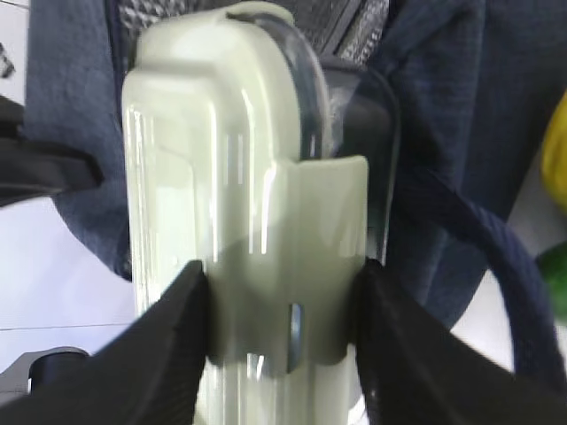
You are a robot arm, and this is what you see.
depth from camera for the spot at (297, 238) Answer: about 9.2 cm
Check whether the distance from the camera to the spot at (469, 351) is below 4 cm. (Y/N) Answer: N
The spot at (243, 97) — depth? Answer: about 9.1 cm
Depth estimate for the spot at (229, 273), please. Answer: about 9.9 cm
Does the spot at (237, 344) fall at a range of less than 15 cm from the camera? (Y/N) Answer: Y
how far away is the spot at (229, 270) from the camera in this shot Answer: about 9.9 cm
